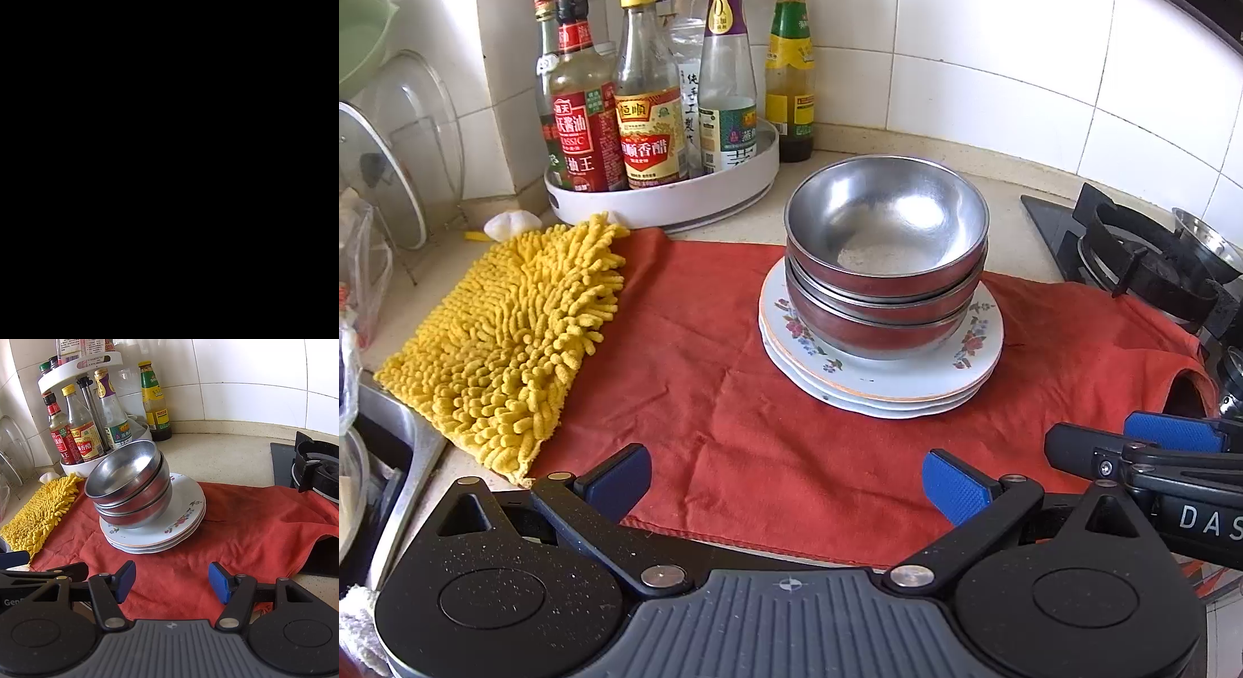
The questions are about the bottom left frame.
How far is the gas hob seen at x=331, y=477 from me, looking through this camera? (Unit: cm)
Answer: I'd estimate 25 cm.
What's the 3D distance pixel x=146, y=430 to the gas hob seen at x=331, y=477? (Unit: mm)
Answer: Straight line: 471 mm.
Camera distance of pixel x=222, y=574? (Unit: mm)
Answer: Roughly 104 mm.
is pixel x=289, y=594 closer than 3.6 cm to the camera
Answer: no
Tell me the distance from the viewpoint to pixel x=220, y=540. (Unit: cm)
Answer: About 27 cm from the camera.
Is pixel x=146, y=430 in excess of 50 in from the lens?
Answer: no
